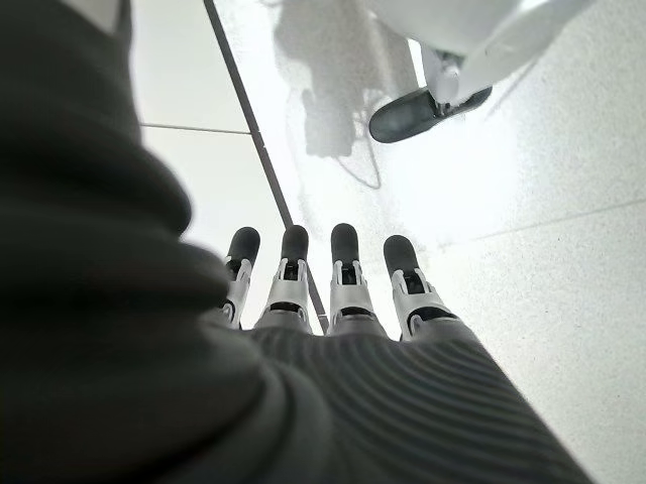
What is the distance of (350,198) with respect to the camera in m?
0.594

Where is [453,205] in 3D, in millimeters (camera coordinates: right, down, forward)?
(280, -69, 541)

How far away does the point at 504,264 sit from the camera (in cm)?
54.1

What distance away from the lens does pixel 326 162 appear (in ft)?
1.932

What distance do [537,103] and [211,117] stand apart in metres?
0.493

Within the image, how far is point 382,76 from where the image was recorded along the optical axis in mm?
518

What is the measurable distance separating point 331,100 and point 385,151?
136mm

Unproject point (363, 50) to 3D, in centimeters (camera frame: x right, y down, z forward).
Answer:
(11.4, -32.9, 51.5)

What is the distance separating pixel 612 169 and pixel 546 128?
0.377ft

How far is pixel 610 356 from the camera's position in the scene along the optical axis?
0.519 meters

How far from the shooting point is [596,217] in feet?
1.558

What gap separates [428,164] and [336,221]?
0.195 metres

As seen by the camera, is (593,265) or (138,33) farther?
(593,265)

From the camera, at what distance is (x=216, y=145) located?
43.4cm

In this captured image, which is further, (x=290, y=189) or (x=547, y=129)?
(x=290, y=189)

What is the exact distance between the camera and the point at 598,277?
1.629 ft

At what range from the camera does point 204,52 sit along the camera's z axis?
1.494 feet

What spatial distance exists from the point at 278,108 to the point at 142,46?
28.8 centimetres

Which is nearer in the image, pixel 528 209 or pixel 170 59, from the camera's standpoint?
pixel 170 59

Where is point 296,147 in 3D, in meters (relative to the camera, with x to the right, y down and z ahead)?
(-0.002, -0.191, 0.599)

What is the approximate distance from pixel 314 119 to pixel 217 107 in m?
0.195
